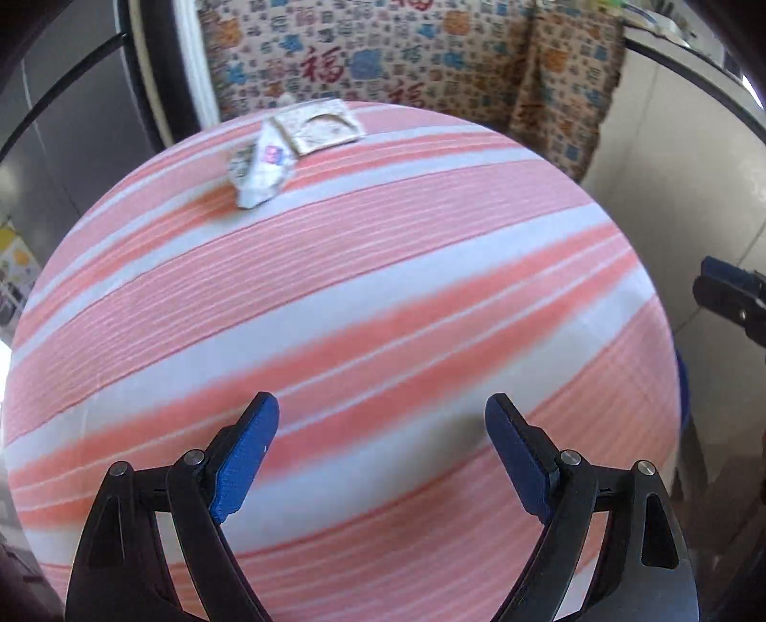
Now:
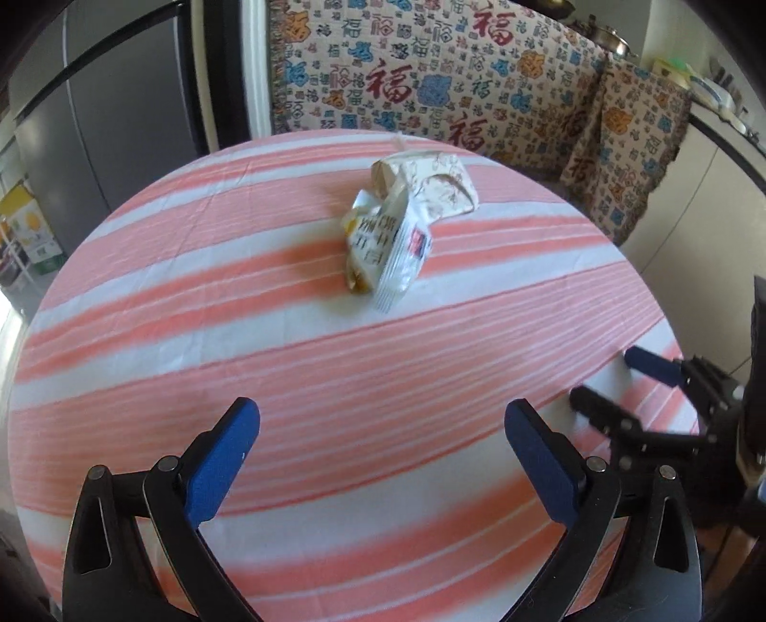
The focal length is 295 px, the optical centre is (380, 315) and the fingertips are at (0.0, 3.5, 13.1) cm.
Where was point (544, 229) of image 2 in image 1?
[438, 143]
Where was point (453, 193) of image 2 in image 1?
[336, 127]
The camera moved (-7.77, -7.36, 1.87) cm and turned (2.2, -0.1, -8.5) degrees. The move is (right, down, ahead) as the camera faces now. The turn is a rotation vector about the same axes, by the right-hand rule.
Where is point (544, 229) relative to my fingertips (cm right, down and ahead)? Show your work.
Match in image 1: (438, 143)
Lens distortion: too large to triangulate
Depth by eye ~ 25.4 cm
Right of the camera ~ 16.4 cm
Down from the camera ~ -8.6 cm
Offset = (right, down, depth) - fingertips = (16.4, -8.6, 25.4) - (0.0, 3.5, 13.1) = (16.4, -12.1, 12.3) cm
Between the fingers? no
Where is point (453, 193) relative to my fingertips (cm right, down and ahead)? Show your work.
Match in image 1: (336, 127)
Lens distortion: too large to triangulate
Depth by eye ~ 23.0 cm
Right of the camera ~ 6.2 cm
Down from the camera ~ -10.4 cm
Offset = (right, down, depth) - fingertips = (6.2, -10.4, 23.0) - (0.0, 3.5, 13.1) = (6.2, -13.9, 9.9) cm
Between the fingers? no
